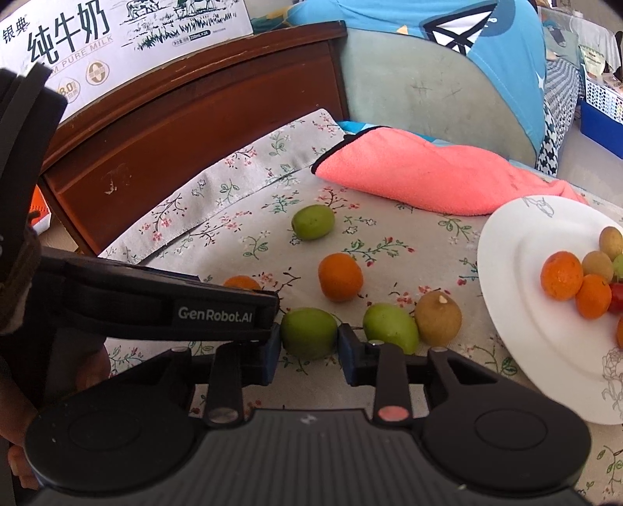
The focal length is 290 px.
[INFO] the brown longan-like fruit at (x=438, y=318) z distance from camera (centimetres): 14.4
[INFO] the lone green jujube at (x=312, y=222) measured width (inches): 1.4
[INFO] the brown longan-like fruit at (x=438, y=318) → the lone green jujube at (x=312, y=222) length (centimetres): 12.7
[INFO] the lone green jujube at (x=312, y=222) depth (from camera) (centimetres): 23.2
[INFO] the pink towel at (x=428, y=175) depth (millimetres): 243
